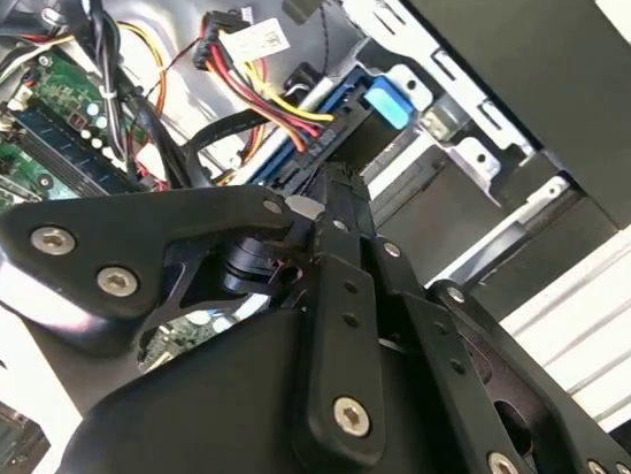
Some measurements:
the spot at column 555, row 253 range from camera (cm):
15
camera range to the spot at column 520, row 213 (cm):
16
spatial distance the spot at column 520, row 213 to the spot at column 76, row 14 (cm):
20
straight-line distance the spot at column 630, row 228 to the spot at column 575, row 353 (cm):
11
